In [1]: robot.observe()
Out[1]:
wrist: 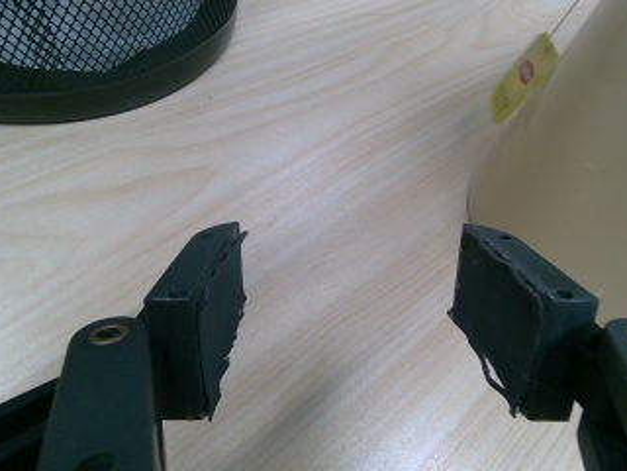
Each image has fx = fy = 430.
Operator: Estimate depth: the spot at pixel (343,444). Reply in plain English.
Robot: I'd say 13.3 centimetres.
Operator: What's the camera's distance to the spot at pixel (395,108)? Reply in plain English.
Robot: Around 22.6 centimetres.
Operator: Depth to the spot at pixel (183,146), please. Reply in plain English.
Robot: I'd estimate 18.2 centimetres.
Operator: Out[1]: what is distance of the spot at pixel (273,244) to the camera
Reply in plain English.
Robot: Looks like 16.6 centimetres.
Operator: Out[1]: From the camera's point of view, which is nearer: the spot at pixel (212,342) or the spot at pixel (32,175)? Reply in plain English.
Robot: It looks like the spot at pixel (212,342) is nearer.
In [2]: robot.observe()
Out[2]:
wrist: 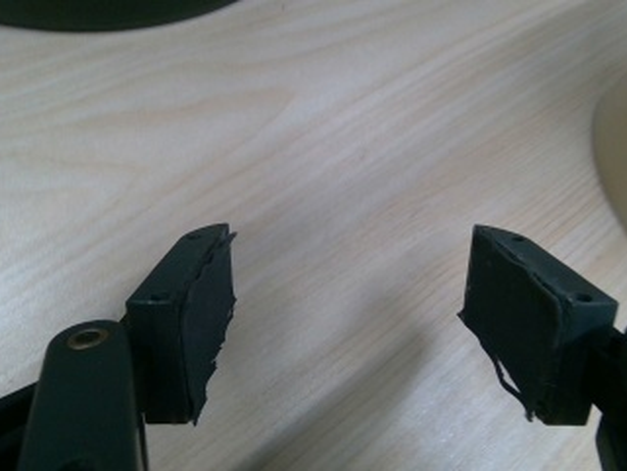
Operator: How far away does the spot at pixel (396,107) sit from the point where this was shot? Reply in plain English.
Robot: It's 15.3 centimetres away.
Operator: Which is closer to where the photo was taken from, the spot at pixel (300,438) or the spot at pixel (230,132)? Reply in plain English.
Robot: The spot at pixel (300,438) sits closer.
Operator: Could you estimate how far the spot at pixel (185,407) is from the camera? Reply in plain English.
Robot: Roughly 7.0 centimetres.
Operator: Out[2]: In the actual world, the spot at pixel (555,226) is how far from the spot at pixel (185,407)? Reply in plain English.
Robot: Approximately 12.9 centimetres.
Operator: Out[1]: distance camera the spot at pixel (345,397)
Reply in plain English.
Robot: That's 14.1 centimetres.
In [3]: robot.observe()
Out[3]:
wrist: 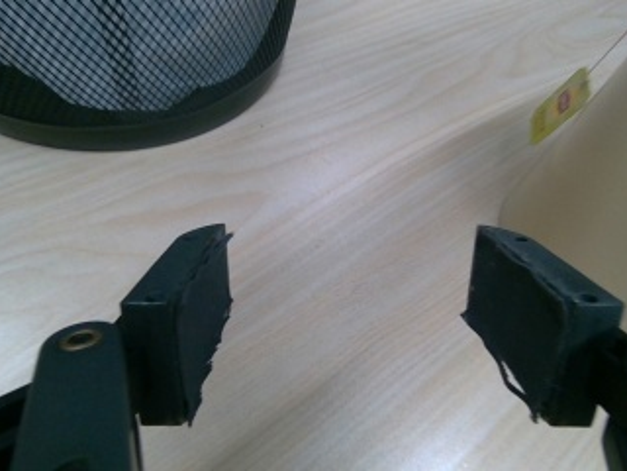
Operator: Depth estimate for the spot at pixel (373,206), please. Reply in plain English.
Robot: I'd say 20.6 centimetres.
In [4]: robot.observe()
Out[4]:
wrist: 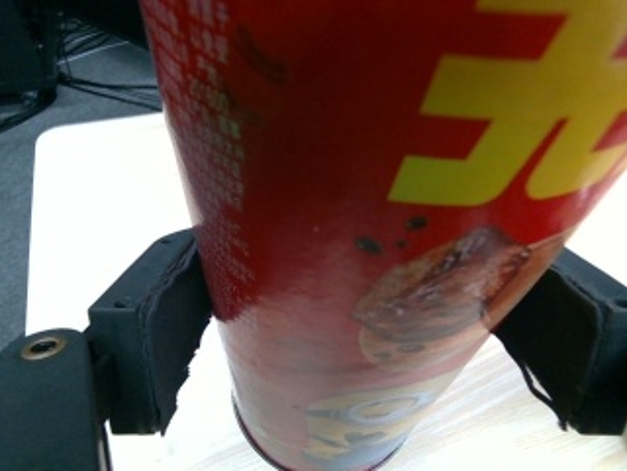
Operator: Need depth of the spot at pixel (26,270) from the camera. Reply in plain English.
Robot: It's 106.3 centimetres away.
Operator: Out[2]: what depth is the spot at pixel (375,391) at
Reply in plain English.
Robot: It's about 11.0 centimetres away.
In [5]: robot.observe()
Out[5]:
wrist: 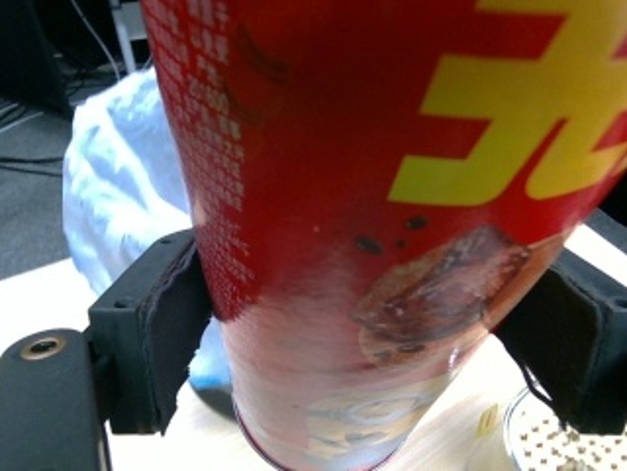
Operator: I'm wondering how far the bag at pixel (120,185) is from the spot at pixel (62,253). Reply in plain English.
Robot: It's about 127.3 centimetres.
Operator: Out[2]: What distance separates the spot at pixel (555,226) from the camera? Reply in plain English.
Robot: Estimated at 14.2 centimetres.
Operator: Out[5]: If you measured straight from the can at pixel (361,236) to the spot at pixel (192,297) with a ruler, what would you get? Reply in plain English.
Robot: roughly 4.8 centimetres
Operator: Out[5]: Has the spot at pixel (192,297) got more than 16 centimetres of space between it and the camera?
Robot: no
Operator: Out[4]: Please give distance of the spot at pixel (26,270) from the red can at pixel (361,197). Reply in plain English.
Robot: Close to 125.2 centimetres.
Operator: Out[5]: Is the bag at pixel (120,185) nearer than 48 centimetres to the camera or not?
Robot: yes
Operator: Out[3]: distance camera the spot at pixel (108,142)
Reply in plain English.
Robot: Close to 19.0 centimetres.
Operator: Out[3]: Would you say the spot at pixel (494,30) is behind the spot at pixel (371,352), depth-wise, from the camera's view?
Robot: yes
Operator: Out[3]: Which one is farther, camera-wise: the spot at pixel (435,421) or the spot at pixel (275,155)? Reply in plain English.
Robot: I'd go with the spot at pixel (275,155).
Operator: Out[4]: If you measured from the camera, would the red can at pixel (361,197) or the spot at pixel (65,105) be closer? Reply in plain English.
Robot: Pretty sure it's the red can at pixel (361,197).
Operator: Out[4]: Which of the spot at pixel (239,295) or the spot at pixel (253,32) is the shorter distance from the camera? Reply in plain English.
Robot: The spot at pixel (253,32), it seems.
